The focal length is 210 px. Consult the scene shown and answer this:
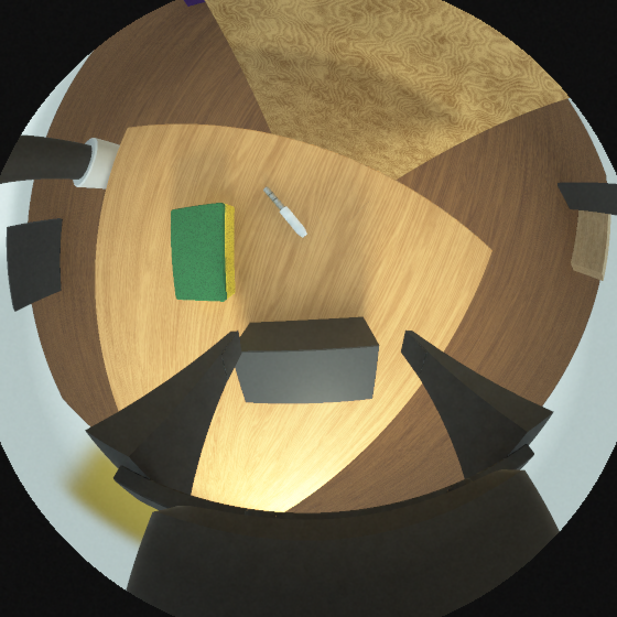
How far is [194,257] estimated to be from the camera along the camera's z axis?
0.181m

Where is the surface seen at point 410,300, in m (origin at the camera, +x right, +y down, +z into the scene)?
(0.119, -0.010, 0.224)

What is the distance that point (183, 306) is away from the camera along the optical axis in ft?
0.767

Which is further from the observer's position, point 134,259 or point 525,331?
point 525,331

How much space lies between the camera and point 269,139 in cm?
16.8

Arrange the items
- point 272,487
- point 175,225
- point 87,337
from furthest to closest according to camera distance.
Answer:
point 87,337 → point 272,487 → point 175,225

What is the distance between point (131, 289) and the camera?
22.7 cm

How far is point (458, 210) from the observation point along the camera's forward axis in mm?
914

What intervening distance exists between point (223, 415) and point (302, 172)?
0.365 m

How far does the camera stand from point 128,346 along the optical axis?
0.261 meters

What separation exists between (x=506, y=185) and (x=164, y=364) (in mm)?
1941

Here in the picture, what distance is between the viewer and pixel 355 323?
0.709 ft

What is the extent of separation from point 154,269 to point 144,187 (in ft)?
0.371

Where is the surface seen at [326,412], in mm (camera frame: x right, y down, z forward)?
(27, 155, 285)

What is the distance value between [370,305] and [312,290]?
6.8cm

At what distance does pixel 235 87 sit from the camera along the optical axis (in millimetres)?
682

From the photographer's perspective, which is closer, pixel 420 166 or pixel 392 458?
pixel 420 166

